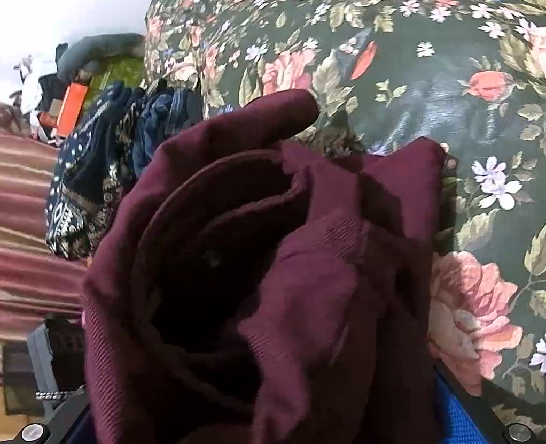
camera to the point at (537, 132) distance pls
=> Close to 3.5 in.
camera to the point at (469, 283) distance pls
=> Close to 3.6 in.
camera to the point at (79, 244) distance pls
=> Close to 16.1 in.
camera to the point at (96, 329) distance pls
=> Close to 2.6 in.
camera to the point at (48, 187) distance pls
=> Close to 63.7 in.
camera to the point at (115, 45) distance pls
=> Close to 54.6 in.
